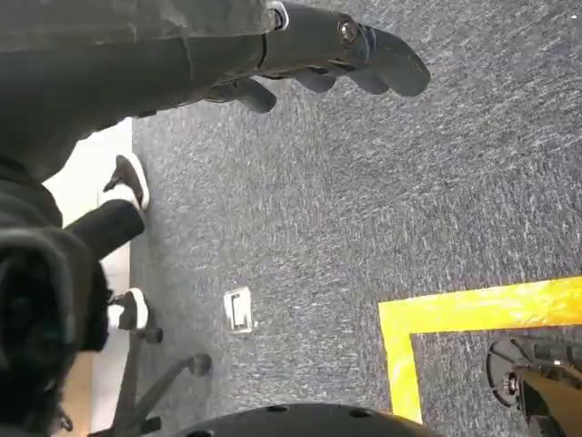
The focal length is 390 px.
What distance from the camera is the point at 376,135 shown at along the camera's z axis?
2.218 feet

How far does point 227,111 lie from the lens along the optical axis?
103.2 cm

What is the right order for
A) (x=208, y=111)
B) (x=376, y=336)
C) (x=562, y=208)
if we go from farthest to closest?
(x=208, y=111) → (x=376, y=336) → (x=562, y=208)

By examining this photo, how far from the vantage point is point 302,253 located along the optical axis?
77.5 centimetres

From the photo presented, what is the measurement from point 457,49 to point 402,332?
451 millimetres

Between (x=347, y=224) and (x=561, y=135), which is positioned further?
(x=347, y=224)

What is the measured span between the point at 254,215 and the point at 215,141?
273 mm

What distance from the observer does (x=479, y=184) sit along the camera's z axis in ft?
1.740

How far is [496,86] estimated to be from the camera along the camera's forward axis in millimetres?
528

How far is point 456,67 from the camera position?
22.76 inches

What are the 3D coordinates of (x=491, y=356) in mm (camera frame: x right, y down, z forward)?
(268, 185, 491)

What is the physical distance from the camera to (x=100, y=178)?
5.023 ft

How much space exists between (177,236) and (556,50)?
990mm

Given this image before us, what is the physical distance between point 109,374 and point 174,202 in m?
0.721

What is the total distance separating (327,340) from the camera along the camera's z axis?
0.709 m

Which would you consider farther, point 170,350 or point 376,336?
point 170,350

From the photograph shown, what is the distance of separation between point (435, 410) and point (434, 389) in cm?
3.0

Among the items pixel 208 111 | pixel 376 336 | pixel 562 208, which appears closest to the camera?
pixel 562 208

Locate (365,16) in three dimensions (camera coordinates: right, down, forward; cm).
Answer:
(14.1, -38.3, 72.8)

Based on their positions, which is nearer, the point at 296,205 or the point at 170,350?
the point at 296,205

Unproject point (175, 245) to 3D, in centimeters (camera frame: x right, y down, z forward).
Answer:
(-32.8, 7.7, 116.0)

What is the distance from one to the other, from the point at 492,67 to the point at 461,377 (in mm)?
446

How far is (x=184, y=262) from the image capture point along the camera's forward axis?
3.659 ft
